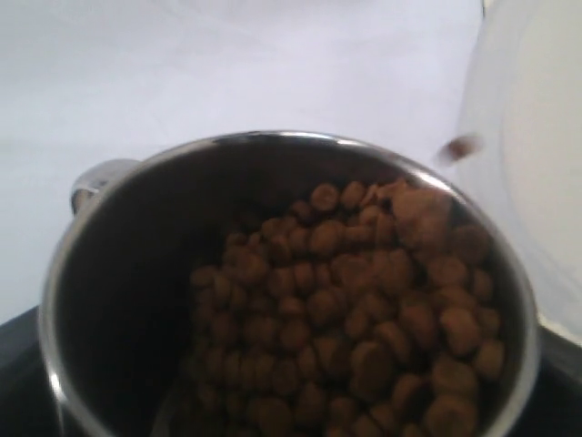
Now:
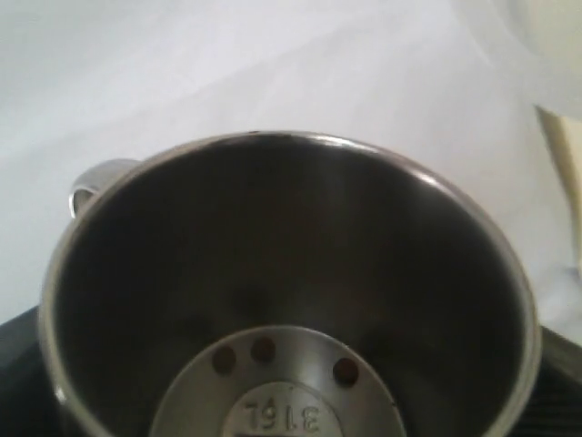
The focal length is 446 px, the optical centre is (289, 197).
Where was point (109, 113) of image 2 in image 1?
[55, 134]
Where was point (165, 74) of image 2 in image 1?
[135, 118]
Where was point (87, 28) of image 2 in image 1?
[72, 44]
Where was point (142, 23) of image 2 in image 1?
[132, 61]
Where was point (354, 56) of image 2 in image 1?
hidden
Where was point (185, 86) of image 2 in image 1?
[150, 137]
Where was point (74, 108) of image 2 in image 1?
[18, 115]
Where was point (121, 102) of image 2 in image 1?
[74, 128]
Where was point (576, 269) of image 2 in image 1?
out of view
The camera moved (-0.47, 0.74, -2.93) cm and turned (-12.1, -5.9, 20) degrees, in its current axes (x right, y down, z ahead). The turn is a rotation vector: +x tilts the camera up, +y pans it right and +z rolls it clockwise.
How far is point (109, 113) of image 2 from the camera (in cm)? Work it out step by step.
In image 1: (55, 134)
Lens distortion: small
With the camera's turn undone = (55, 134) rotated by (12.1, 5.9, -20) degrees = (80, 118)
Parallax in x = 80 - 109 = -29 px
Pixels from centre = 80 - 289 = -209 px
Depth = (focal length * move right - pixels from centre * move ahead) / parallax = (446 * (-0.47) - (-209) * (-2.93)) / (-29) = (-209.62 - 612.37) / (-29) = -821.99 / (-29) = 28.3 cm
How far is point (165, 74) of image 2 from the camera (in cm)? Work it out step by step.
In image 1: (135, 118)
Lens distortion: small
With the camera's turn undone = (135, 118) rotated by (12.1, 5.9, -20) degrees = (144, 74)
Parallax in x = 144 - 165 = -21 px
Pixels from centre = 144 - 289 = -145 px
Depth = (focal length * move right - pixels from centre * move ahead) / parallax = (446 * (-0.47) - (-145) * (-2.93)) / (-21) = (-209.62 - 424.85) / (-21) = -634.47 / (-21) = 30.2 cm
